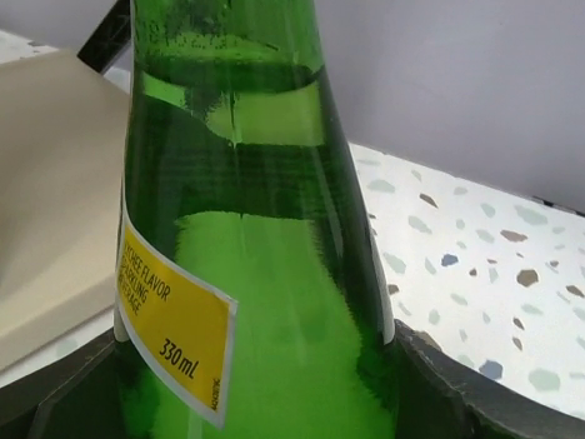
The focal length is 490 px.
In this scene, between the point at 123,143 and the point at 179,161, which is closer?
the point at 179,161

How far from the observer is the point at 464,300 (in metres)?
0.311

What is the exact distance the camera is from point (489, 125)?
0.441 m

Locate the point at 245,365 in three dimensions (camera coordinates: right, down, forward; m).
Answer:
(-0.008, 0.025, 0.083)

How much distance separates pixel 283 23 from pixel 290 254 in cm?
3.7

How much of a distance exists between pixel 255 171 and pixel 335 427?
5.1 centimetres

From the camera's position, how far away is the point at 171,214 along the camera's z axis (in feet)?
0.265

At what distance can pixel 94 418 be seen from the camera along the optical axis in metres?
0.101

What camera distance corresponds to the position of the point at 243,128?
7.9 centimetres

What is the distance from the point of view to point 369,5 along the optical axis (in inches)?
16.56

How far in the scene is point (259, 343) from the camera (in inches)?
3.25

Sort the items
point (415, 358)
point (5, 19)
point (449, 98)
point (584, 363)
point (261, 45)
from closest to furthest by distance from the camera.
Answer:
point (261, 45) < point (415, 358) < point (584, 363) < point (449, 98) < point (5, 19)

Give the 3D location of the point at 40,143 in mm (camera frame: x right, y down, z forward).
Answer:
(-168, -51, 327)

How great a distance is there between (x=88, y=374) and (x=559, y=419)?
0.088 meters

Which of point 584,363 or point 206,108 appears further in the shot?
point 584,363

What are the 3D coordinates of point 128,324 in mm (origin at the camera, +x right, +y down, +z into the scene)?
(-31, 20, 91)

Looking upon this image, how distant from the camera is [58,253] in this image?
0.847ft

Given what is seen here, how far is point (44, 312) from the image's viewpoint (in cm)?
23.0

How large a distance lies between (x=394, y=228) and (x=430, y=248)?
3.0 cm

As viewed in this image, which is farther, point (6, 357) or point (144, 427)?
point (6, 357)

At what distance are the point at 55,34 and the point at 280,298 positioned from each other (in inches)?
22.41

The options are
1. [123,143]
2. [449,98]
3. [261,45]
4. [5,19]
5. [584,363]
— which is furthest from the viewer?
[5,19]

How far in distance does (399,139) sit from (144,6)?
419 millimetres
